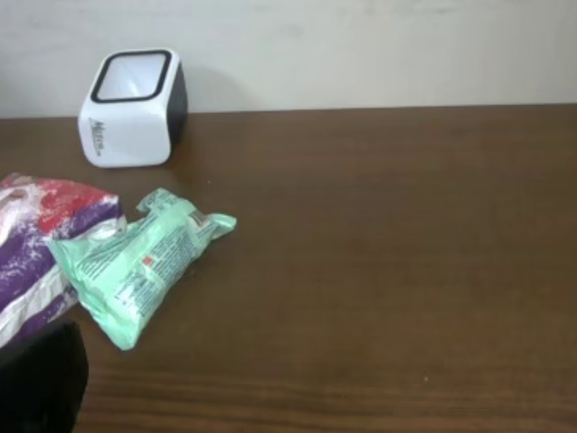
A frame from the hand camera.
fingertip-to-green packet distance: 27 cm
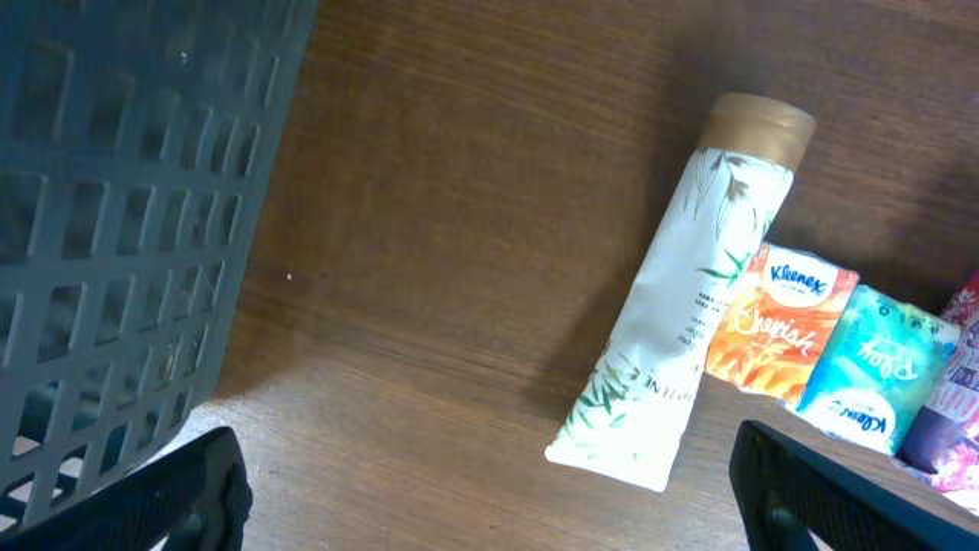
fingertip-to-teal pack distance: 25 cm
